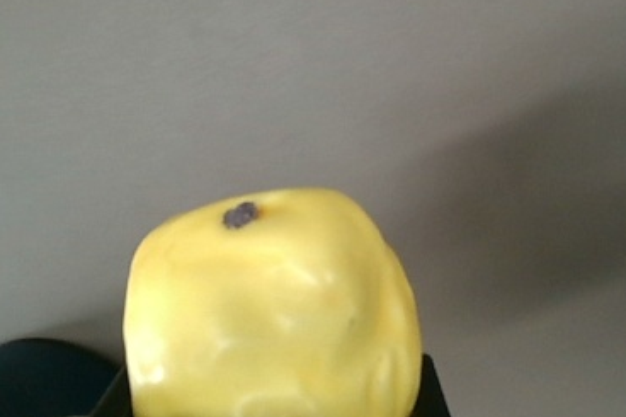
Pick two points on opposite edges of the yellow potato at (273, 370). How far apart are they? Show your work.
Real span ≈ 5.6 cm
Edge pixels: (128, 370), (419, 370)
Span in the image = 419 - 128 = 291 px
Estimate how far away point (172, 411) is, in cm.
11.7
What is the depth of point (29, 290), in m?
0.34
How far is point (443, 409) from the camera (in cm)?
13.0
